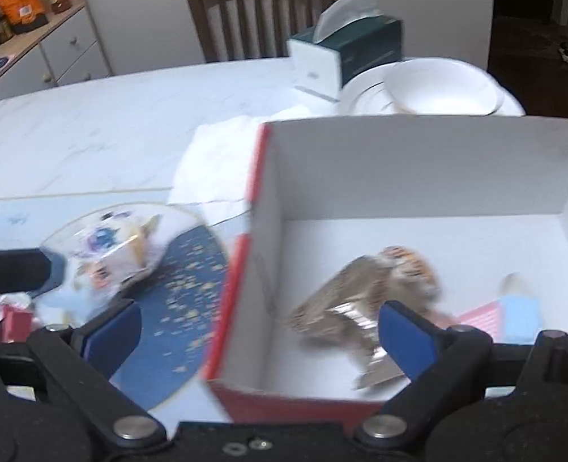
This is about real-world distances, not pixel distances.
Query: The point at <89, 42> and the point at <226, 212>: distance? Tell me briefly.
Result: Straight line: 1124 mm.
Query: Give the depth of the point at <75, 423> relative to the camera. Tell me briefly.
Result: Depth: 53 mm.
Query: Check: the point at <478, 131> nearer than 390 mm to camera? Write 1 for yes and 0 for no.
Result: 1
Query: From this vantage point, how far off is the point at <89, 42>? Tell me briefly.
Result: Looks like 1171 mm.
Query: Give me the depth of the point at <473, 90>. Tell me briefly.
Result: It's 372 mm away.
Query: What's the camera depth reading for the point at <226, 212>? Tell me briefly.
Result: Its depth is about 408 mm.
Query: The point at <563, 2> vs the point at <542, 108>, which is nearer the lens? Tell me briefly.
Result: It looks like the point at <542, 108> is nearer.
